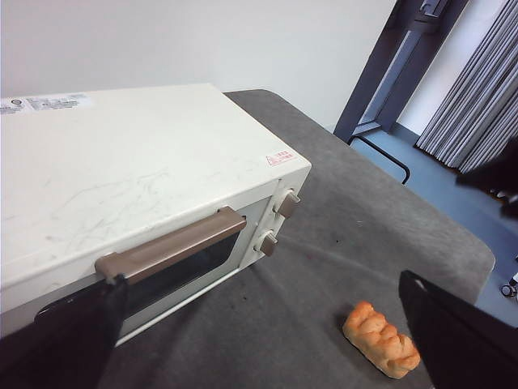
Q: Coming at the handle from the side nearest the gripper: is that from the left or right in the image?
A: Right.
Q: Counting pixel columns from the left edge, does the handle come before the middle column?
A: Yes.
